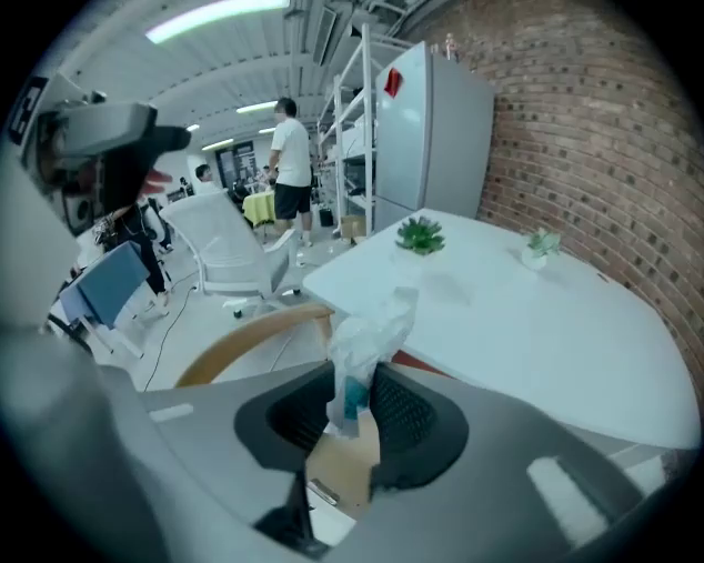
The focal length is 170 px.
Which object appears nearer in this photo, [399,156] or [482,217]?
[399,156]

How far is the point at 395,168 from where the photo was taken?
2.735 feet

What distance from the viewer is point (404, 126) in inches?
25.18

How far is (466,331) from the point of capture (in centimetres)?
16.7

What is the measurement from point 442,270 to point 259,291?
30.64 inches

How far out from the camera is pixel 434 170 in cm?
67.7

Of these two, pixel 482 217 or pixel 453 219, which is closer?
pixel 453 219

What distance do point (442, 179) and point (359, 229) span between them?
3.526ft

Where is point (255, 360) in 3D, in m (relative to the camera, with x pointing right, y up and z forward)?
(-0.556, -0.457, 0.848)

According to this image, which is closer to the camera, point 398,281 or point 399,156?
point 398,281

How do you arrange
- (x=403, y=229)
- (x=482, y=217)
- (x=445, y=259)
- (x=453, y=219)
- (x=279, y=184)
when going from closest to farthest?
(x=403, y=229) → (x=445, y=259) → (x=453, y=219) → (x=482, y=217) → (x=279, y=184)

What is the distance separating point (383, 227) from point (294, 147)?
1213 millimetres

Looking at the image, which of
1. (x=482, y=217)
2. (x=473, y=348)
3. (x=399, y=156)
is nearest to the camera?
(x=473, y=348)

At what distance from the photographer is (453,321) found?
180 mm

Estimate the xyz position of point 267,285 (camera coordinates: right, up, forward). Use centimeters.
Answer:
(-40.3, -2.2, 74.9)

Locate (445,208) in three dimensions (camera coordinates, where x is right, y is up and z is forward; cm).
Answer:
(52.8, 41.3, 82.6)

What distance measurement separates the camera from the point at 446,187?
0.75 meters

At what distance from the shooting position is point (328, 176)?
2328 millimetres

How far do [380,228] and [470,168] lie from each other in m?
0.72

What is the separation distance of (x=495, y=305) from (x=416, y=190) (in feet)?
2.41

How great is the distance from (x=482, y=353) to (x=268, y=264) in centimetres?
81.6

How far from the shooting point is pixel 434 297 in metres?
0.21

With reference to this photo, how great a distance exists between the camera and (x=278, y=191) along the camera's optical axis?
157.4cm
